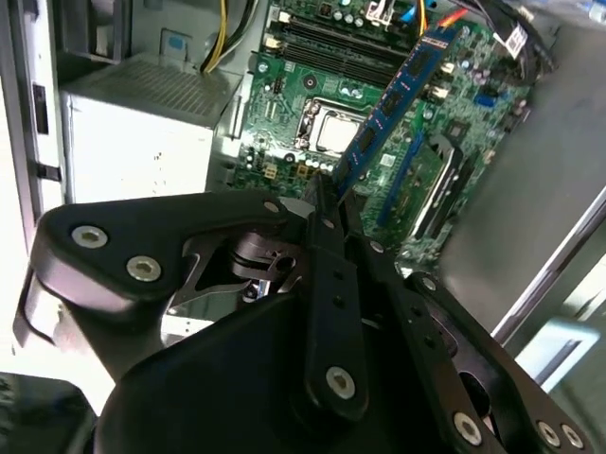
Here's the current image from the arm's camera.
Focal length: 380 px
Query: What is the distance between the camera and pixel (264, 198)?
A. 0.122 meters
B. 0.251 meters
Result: A
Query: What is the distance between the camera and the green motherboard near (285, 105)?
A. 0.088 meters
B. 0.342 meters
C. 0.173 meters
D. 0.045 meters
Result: B
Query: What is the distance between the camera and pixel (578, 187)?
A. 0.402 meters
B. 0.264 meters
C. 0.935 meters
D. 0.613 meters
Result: B
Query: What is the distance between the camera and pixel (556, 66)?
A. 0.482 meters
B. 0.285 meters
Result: B
